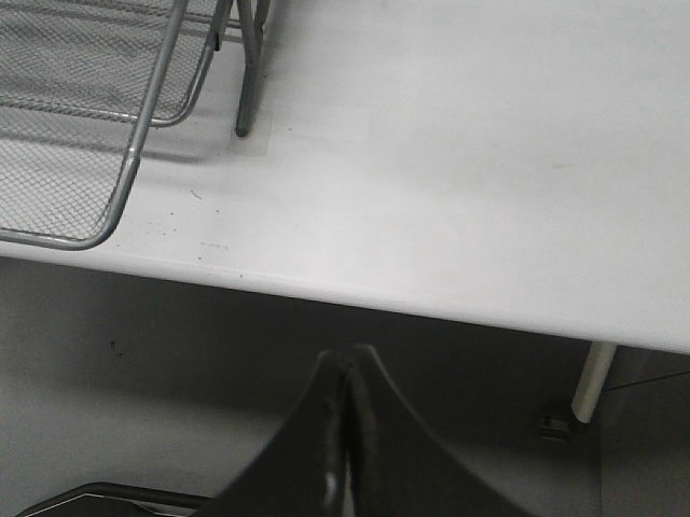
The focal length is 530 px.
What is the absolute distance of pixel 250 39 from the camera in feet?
1.29

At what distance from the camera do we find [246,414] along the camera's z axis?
1020 mm

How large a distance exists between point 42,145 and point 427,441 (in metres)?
0.41

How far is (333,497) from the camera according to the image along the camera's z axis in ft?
0.21

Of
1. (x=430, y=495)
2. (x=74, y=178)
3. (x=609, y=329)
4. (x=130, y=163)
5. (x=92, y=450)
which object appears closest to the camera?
(x=430, y=495)

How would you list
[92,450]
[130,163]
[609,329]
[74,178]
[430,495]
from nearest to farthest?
[430,495] → [130,163] → [609,329] → [74,178] → [92,450]

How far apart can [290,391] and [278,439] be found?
995 millimetres

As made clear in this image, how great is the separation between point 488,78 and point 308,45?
0.485 ft

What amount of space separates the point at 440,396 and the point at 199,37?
814mm

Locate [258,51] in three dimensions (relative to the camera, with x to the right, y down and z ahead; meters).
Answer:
(-0.064, -0.151, 0.413)

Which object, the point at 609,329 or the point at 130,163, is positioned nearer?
the point at 130,163

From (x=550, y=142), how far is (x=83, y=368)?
97.9 centimetres

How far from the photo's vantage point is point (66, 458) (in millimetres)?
992

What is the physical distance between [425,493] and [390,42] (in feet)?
1.40

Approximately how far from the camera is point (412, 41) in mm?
439

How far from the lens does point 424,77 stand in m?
0.43

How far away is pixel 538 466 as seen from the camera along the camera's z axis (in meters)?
0.98

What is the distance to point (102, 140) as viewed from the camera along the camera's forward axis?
0.40 metres

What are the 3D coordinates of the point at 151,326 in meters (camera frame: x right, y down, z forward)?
(-0.383, 0.163, 1.076)

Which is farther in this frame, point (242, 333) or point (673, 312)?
point (242, 333)

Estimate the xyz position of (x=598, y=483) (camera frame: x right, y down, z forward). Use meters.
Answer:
(0.463, 0.426, 0.963)

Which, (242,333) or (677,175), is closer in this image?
(677,175)

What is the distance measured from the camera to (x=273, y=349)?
3.479ft
